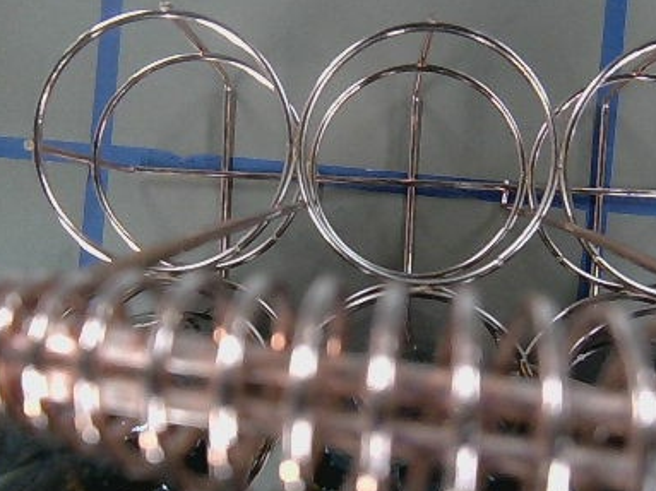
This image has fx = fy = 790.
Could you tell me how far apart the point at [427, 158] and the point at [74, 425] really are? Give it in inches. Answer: approx 11.3 inches
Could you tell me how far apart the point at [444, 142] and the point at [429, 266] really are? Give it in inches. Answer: approx 2.3 inches
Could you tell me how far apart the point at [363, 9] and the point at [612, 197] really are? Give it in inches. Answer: approx 5.8 inches
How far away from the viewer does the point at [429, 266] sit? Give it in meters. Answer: Somewhere near 0.373 meters.
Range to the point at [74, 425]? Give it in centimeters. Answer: 10.7 centimeters, roughly.
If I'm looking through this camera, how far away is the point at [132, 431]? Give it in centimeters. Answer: It's about 11.9 centimeters away.
